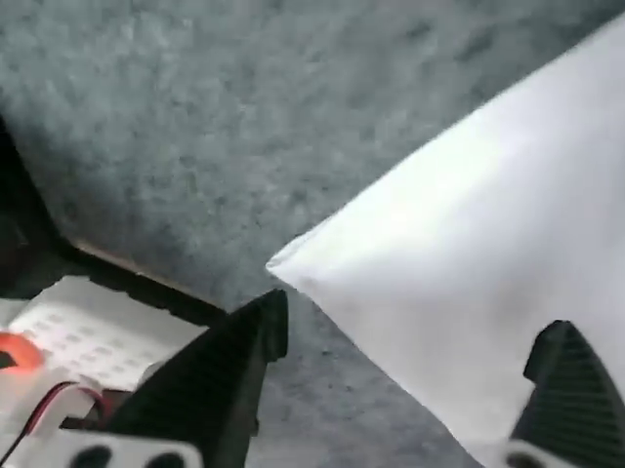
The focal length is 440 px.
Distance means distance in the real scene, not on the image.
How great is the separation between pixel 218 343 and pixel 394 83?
73 millimetres

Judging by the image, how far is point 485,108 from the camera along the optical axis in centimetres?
10.2

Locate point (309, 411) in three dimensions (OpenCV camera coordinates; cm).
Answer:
(-0.5, 7.4, 18.3)

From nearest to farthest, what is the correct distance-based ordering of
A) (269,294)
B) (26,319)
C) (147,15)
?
(147,15) < (269,294) < (26,319)

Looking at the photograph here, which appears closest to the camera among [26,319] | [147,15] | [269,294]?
[147,15]

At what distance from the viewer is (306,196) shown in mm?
123

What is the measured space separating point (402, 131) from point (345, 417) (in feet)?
0.41

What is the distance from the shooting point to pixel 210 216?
13.3 centimetres

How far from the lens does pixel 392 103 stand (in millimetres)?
105

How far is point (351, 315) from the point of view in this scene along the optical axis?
14.7 centimetres

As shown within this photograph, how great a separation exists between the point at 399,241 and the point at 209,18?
0.07m

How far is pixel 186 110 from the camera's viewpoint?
115mm

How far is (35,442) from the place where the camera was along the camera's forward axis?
144mm

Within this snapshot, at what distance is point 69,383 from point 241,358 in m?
0.10

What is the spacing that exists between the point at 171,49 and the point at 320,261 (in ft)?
0.23

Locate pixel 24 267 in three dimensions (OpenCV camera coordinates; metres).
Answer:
(-0.105, 0.012, 0.156)

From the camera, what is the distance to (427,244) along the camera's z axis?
0.411 ft

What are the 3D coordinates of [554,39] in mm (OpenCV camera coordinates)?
(48, -41, 92)

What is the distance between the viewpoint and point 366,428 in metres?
0.18

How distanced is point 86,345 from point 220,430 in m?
0.09

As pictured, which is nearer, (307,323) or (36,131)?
(36,131)

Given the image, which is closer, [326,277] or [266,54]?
[266,54]

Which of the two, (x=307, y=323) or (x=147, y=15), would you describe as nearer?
(x=147, y=15)
